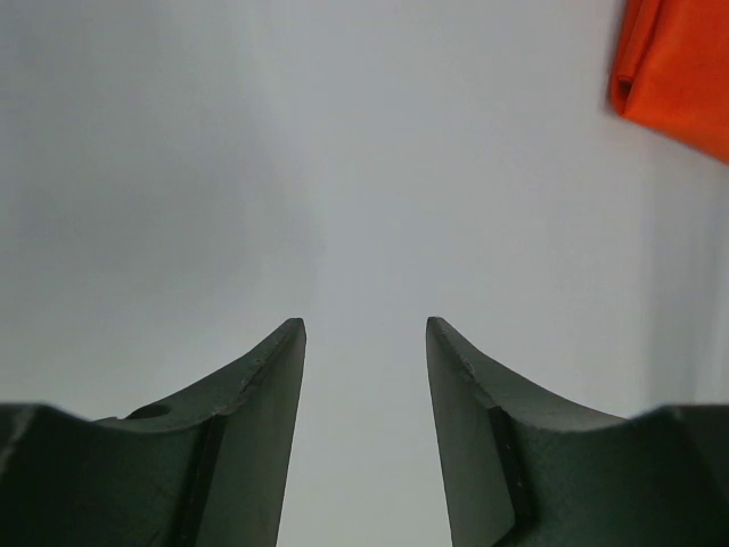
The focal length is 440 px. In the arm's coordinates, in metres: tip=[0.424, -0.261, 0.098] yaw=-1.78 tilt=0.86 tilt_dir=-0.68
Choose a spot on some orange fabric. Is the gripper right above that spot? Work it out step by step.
Orange fabric: at (669, 82)
Spot straight below the gripper: (288, 287)
Gap right in the image ~ 0.286 m
Gap up in the image ~ 0.126 m
Image right, in the arm's axes = (cos(yaw), sin(yaw)) = (cos(-1.78), sin(-1.78)) = (-0.208, -0.978)
Image up, in the arm's axes = (-sin(yaw), cos(yaw)) = (0.978, -0.208)
Move = gap right * image right + gap up * image up = 0.286 * (-0.208, -0.978) + 0.126 * (0.978, -0.208) = (0.064, -0.306) m
New position = tip + move = (0.424, -0.261) + (0.064, -0.306) = (0.488, -0.567) m
Length of the move = sqrt(0.064**2 + (-0.306)**2) = 0.313 m
Lined up (within 0.02 m)? 0.313 >= 0.02, so no
